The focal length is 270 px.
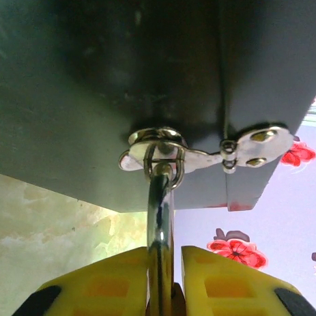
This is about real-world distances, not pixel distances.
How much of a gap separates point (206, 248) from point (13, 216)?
48.7cm

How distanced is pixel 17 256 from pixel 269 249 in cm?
51.7

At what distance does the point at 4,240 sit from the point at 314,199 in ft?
1.991

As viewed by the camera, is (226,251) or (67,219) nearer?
(67,219)

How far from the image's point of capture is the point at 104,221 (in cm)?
25.8

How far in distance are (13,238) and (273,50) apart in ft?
0.538

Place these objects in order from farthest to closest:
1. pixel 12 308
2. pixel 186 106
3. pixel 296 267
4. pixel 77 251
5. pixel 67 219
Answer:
pixel 296 267, pixel 77 251, pixel 67 219, pixel 12 308, pixel 186 106

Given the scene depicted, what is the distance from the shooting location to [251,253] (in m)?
0.551

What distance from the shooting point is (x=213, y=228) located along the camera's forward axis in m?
0.588

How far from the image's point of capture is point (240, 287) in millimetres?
69

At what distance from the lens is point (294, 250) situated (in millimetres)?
538

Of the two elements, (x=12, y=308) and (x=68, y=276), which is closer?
(x=68, y=276)

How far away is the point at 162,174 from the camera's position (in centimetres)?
6.7

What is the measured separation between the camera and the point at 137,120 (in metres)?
0.062

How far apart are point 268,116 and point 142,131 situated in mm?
29

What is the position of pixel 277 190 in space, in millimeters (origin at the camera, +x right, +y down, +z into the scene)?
(272, 73, 601)

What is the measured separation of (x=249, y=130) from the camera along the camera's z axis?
0.214 ft

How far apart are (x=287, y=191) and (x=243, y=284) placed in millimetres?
594

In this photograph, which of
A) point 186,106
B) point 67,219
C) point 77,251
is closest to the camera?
point 186,106

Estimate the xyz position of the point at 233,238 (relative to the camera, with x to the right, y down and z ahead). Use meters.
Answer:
(0.163, 0.173, 0.572)

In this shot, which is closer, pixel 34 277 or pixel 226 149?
pixel 226 149

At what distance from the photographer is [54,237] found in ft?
0.623

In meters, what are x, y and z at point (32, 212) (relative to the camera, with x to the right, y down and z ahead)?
(-0.078, 0.034, 0.166)
